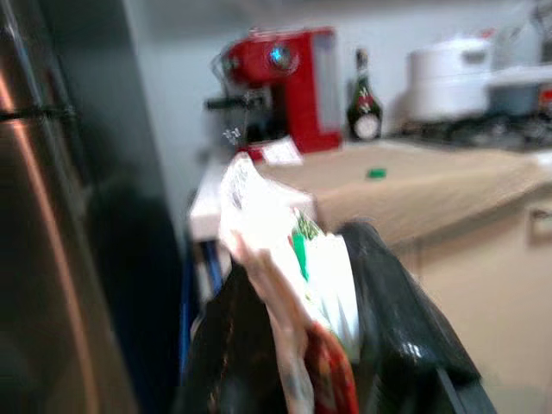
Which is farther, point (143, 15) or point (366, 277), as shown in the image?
point (143, 15)

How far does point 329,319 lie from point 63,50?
1.521 ft

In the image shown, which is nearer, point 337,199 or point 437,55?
point 337,199

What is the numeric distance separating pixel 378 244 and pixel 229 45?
36.22 inches

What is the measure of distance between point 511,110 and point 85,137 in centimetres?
93.6

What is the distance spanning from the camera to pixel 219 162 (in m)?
0.84

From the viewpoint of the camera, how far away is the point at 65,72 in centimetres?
39.2

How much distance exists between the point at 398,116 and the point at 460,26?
29.9cm

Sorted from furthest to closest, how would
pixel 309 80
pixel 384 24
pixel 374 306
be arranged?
pixel 384 24 > pixel 309 80 > pixel 374 306

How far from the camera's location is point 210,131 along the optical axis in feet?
3.01

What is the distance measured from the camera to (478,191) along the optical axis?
0.47 metres

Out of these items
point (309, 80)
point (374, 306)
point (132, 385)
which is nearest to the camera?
point (374, 306)

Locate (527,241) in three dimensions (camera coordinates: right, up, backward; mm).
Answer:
(391, -53, -550)

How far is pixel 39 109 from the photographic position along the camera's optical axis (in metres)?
0.34

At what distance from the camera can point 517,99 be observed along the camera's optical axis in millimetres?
852

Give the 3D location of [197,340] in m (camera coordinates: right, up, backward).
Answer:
(-0.015, -0.025, -0.066)

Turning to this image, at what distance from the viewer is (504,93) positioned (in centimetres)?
84.0

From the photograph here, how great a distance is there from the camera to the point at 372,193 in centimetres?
44.2

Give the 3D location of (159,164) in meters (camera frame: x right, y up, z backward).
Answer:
(-0.298, 0.109, -0.866)

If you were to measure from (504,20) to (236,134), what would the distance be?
85.6 centimetres

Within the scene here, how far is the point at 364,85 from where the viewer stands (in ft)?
2.91

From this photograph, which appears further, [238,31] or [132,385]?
[238,31]

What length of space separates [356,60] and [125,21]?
557 millimetres
